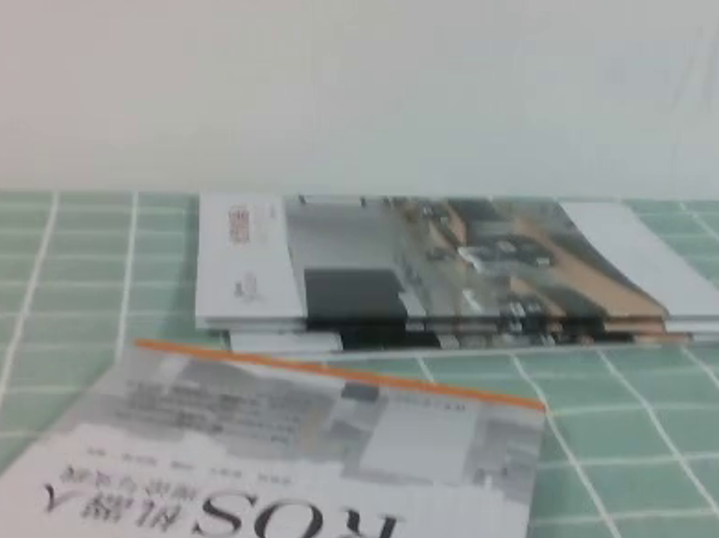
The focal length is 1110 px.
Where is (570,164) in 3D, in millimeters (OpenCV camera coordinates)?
(153, -76, 809)

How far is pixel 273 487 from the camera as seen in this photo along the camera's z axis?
418 millimetres

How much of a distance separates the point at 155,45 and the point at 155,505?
404 mm

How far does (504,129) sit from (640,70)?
10.4 cm

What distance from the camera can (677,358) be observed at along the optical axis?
571 millimetres

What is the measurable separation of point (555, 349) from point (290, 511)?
21.7 cm

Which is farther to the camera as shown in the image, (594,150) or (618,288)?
(594,150)

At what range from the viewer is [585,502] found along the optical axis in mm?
444

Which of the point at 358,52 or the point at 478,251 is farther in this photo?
the point at 358,52

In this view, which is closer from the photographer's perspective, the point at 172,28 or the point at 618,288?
the point at 618,288

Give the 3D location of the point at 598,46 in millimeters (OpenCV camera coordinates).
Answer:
(165, -154, 776)

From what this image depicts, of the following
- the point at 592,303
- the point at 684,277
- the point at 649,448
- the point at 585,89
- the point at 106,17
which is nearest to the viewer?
the point at 649,448

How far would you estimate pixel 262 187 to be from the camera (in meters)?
0.782

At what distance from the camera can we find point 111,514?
397 mm

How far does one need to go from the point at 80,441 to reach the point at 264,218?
0.939 ft

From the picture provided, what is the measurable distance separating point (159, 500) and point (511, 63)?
465mm

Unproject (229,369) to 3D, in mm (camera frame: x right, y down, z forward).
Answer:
(-58, 45, 503)

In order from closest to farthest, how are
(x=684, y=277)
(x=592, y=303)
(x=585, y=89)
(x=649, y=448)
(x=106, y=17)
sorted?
1. (x=649, y=448)
2. (x=592, y=303)
3. (x=684, y=277)
4. (x=106, y=17)
5. (x=585, y=89)

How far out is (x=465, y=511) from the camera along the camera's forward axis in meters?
0.408

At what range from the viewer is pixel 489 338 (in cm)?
57.0

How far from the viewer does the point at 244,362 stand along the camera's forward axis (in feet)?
1.679

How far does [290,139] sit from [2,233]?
0.198 metres

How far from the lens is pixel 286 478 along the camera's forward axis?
42.3 cm
